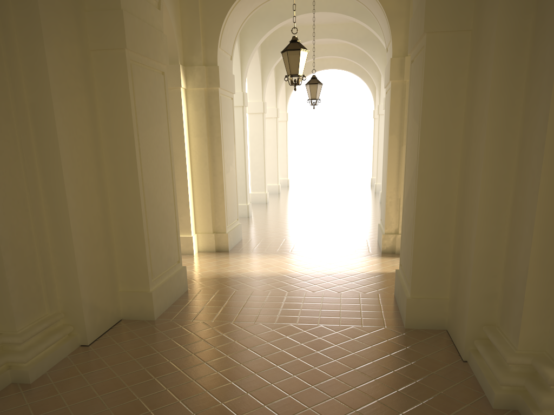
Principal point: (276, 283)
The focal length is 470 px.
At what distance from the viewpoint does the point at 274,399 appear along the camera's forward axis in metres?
4.64

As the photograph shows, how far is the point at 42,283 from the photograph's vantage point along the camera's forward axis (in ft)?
18.3

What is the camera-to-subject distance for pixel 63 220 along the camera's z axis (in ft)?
18.2

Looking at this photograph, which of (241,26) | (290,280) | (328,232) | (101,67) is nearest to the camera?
(101,67)

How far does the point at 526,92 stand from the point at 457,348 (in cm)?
283

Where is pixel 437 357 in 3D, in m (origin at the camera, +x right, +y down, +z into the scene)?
(1.85, 0.86, 5.45)

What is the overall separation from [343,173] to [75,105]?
110 ft

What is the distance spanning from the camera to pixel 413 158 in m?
6.23

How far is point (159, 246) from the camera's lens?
7.05 metres

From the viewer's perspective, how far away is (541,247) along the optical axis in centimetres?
416

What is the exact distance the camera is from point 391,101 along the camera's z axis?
9724 millimetres

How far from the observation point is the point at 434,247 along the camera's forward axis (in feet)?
19.7

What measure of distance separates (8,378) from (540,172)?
18.2ft

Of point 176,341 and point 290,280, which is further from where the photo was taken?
point 290,280

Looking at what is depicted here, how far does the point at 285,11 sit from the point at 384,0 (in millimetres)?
5944

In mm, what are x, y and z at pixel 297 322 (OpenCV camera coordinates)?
(284, 550, 6623)

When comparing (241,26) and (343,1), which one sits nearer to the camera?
(241,26)

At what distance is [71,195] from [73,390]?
88.9 inches

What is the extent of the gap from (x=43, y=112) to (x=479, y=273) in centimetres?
505

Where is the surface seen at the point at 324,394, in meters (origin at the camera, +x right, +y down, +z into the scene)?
(0.47, 1.11, 4.71)

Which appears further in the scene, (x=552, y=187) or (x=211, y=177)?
(x=211, y=177)

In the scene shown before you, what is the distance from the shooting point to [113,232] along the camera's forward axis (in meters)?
6.57

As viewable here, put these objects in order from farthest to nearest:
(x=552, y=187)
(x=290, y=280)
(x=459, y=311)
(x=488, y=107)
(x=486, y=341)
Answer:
(x=290, y=280)
(x=459, y=311)
(x=486, y=341)
(x=488, y=107)
(x=552, y=187)
